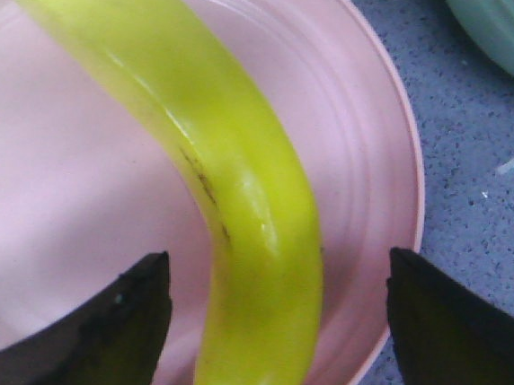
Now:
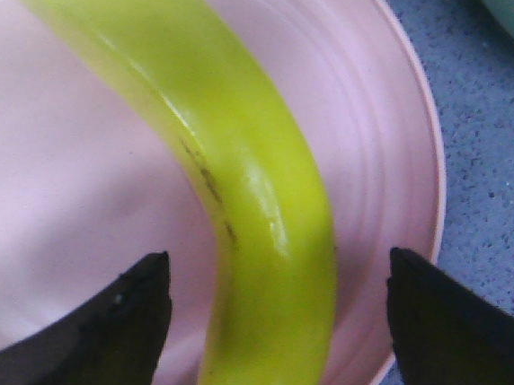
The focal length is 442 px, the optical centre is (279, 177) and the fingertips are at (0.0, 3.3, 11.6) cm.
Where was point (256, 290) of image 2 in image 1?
[249, 288]
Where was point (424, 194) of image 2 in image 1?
[406, 201]
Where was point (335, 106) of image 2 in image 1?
[324, 119]
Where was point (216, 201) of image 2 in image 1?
[212, 205]
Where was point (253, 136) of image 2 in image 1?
[247, 146]
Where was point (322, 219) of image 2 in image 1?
[309, 221]
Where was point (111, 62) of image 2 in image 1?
[119, 78]
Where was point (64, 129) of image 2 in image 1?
[72, 140]
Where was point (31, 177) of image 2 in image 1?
[40, 183]
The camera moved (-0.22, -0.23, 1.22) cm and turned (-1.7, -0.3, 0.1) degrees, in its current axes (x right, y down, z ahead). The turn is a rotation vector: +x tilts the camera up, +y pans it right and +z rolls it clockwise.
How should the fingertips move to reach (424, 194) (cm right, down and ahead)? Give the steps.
Same point in image 1: (406, 201)
Lens distortion: small
With the camera's turn undone = (406, 201) rotated by (1.7, 0.3, -0.1) degrees = (408, 188)
Parallax in x = 408 - 424 = -16 px
Pixels from centre = 408 - 279 = 129 px
Depth = (focal length * move right - pixels from centre * move ahead) / parallax = (442 * (-0.22) - 129 * 1.22) / (-16) = (-97.24 - 157.38) / (-16) = -254.62 / (-16) = 15.9 cm
Right of the camera = (x - centre x) * depth / focal length = (424 - 279) * 15.9 / 442 = 5.2 cm
Down from the camera = (y - centre y) * depth / focal length = (194 - 177) * 15.9 / 442 = 0.6 cm
Offset = (right, down, depth) - fingertips = (5.2, 0.6, 15.9) - (0.0, 3.3, 11.6) = (5.2, -2.7, 4.3) cm
Between the fingers? no
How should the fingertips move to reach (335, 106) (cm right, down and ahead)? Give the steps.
Same point in image 1: (324, 119)
Lens distortion: small
With the camera's turn undone = (324, 119) rotated by (1.7, 0.3, -0.1) degrees = (326, 105)
Parallax in x = 326 - 335 = -9 px, too small to triangulate
Depth by eye: about 17.3 cm
Right of the camera = (x - centre x) * depth / focal length = (335 - 279) * 17.3 / 442 = 2.2 cm
Down from the camera = (y - centre y) * depth / focal length = (106 - 177) * 17.3 / 442 = -2.8 cm
Offset = (right, down, depth) - fingertips = (2.2, -2.8, 17.3) - (0.0, 3.3, 11.6) = (2.2, -6.1, 5.7) cm
Between the fingers? no
